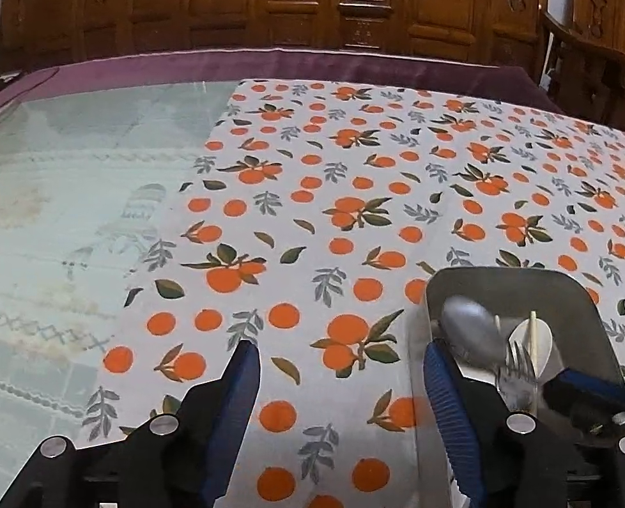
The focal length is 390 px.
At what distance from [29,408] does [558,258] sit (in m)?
0.46

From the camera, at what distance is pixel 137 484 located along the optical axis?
6.0 centimetres

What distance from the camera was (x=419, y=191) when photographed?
1.232ft

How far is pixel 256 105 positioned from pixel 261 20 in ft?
2.50

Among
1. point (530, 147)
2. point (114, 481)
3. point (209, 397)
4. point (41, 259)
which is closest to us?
point (114, 481)

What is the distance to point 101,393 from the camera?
22.1 cm

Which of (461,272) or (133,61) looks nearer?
(461,272)

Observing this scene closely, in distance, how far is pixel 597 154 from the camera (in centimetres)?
46.7

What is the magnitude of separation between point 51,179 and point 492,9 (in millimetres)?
1239

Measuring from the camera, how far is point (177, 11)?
41.83 inches

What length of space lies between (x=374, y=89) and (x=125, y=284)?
1.505 ft

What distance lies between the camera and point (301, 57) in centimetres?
99.7

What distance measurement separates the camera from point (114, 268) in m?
0.31

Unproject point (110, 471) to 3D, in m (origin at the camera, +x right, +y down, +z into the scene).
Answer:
(-0.045, 0.047, 0.068)

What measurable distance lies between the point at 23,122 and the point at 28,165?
201mm

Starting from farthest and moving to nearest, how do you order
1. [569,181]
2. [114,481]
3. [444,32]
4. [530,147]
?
[444,32] → [530,147] → [569,181] → [114,481]

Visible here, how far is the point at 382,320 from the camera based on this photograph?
26.8 cm

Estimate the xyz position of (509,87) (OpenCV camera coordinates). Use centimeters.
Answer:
(53.3, -45.9, 91.1)

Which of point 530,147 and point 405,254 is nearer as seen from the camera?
point 405,254

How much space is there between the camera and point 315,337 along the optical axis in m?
0.26

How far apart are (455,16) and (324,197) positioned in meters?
1.02

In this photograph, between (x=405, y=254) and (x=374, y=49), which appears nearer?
(x=405, y=254)

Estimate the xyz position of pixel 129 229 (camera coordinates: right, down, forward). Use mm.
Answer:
(-172, -23, 339)
